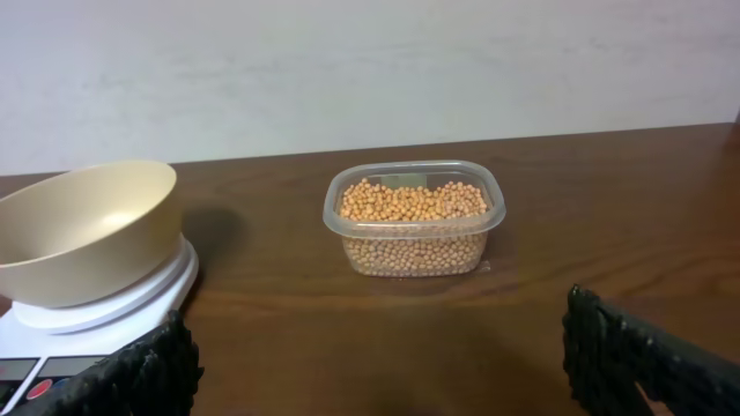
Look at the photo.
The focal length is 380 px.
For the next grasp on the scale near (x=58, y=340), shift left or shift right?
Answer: left
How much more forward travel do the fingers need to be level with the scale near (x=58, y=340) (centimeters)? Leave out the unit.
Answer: 15.0
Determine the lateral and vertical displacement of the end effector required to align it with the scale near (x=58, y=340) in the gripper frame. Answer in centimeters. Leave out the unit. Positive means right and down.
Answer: -24.5, 14.8
